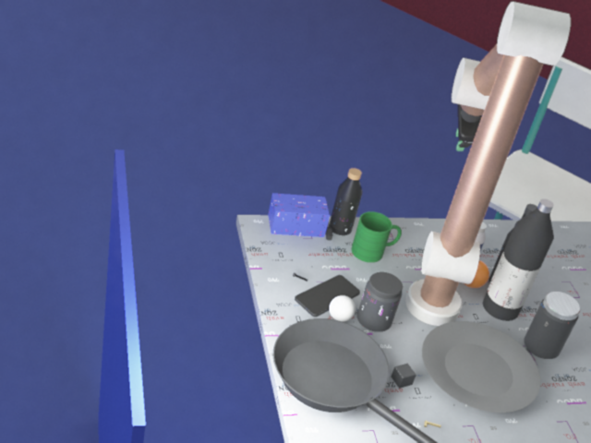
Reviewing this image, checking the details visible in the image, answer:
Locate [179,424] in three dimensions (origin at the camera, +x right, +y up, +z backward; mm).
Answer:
(-343, -600, -2603)

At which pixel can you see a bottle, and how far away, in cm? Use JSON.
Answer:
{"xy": [520, 263], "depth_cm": 193.0}

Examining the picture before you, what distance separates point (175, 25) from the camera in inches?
182.05

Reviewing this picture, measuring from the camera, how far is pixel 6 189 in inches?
130.52

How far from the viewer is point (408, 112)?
4334 millimetres

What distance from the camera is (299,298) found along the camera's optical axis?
195.4cm

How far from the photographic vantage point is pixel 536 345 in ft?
6.349

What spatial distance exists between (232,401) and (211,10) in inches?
108.36

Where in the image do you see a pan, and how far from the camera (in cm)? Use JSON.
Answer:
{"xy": [336, 369], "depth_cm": 181.1}

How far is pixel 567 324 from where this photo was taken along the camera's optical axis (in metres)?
1.881

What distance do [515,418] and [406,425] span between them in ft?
0.924

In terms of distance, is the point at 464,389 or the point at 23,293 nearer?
the point at 464,389

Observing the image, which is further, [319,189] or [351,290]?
[319,189]

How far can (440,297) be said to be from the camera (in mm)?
1954

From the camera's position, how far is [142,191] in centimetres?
345.4

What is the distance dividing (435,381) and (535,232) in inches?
15.30

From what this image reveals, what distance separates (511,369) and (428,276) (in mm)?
266

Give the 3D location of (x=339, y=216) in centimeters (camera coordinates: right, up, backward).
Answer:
(10.7, 1.2, -214.3)

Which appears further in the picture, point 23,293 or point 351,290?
point 23,293
